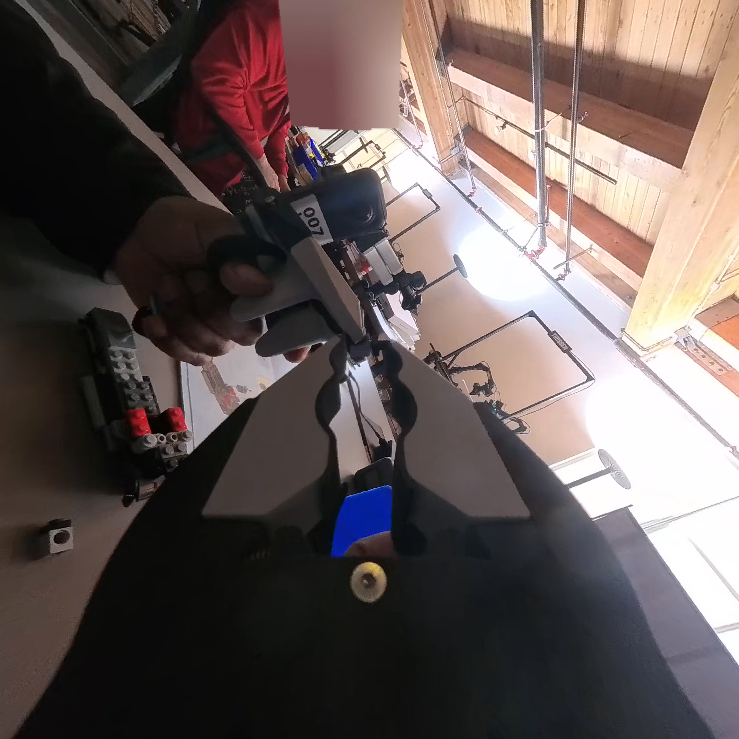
1. Work out which of pixel <575, 346> and pixel <150, 737> is closer to the camera.
pixel <150, 737>
2. Which is closer to where the photo was taken from, pixel <481, 25> or pixel <179, 419>?
pixel <179, 419>
3. Quick check: how far is pixel <703, 75> from pixel <713, 298> (cm)? Number only.
167
4. Along the viewing direction, how far away is pixel <713, 298> (cm)? Number only.
271
5. Please report the distance between the lens and pixel <703, 75>. Measure in cm. Number only.
214
